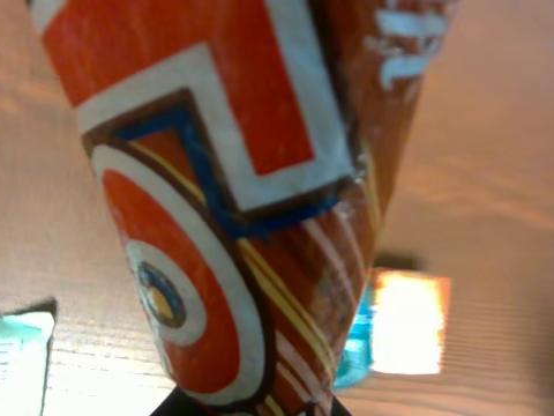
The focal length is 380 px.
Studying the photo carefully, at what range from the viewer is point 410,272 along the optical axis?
0.322 m

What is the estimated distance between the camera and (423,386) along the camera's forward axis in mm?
325

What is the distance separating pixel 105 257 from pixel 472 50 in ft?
1.174

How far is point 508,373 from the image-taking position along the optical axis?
1.195 ft

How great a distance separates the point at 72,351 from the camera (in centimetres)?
21.9

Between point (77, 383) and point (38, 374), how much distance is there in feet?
0.089

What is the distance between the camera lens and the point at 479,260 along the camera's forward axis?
13.82 inches

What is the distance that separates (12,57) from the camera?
210mm

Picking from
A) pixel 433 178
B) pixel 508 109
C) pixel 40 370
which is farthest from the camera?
pixel 508 109

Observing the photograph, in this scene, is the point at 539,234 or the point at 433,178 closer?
the point at 433,178

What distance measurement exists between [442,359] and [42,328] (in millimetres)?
312

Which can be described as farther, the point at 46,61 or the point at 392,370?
the point at 392,370

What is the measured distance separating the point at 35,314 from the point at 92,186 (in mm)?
83

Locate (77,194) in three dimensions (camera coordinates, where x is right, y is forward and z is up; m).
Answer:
(-0.123, 0.222, 0.008)

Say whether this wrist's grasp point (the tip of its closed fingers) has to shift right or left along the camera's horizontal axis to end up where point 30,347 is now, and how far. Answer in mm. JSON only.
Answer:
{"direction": "left", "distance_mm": 129}

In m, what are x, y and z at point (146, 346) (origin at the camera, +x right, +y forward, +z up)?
(-0.085, 0.236, -0.089)

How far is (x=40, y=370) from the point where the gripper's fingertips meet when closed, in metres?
0.175

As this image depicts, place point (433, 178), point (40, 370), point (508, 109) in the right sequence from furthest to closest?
point (508, 109)
point (433, 178)
point (40, 370)

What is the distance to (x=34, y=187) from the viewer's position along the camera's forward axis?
21.3 centimetres

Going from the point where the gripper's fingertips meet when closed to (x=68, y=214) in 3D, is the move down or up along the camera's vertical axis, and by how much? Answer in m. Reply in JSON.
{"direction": "up", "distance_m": 0.030}

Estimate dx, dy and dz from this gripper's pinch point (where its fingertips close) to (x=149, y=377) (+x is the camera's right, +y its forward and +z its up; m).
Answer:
(-0.074, 0.142, -0.076)

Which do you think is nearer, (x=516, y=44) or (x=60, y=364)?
(x=60, y=364)

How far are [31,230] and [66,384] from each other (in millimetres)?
96

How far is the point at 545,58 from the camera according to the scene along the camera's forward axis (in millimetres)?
391

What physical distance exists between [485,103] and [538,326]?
0.221 metres

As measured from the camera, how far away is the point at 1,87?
0.207 meters

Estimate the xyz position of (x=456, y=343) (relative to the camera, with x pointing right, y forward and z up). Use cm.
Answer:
(15.7, 34.0, -11.9)
